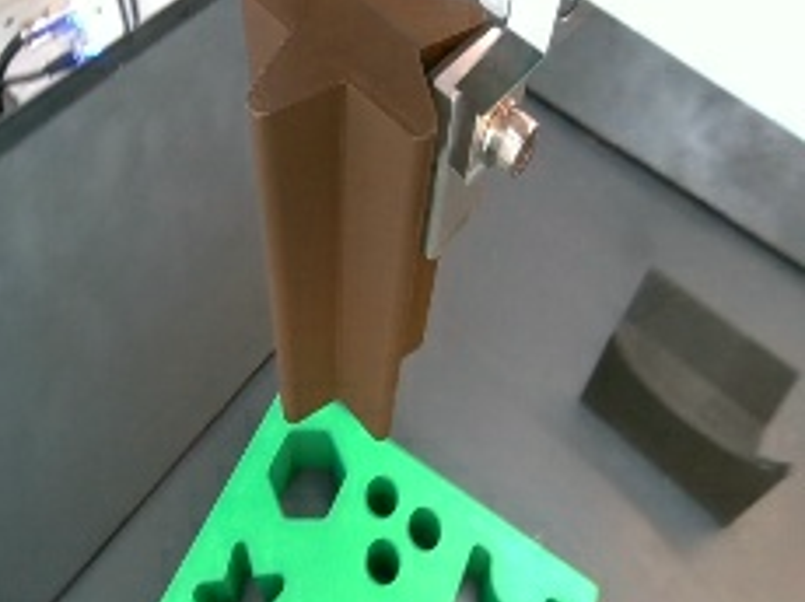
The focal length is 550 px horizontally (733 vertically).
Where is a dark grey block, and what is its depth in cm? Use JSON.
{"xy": [684, 386], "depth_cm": 44.4}
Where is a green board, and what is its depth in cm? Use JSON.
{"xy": [383, 565], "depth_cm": 37.1}
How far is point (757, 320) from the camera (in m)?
0.481
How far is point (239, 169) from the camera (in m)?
0.453
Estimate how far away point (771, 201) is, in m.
0.507
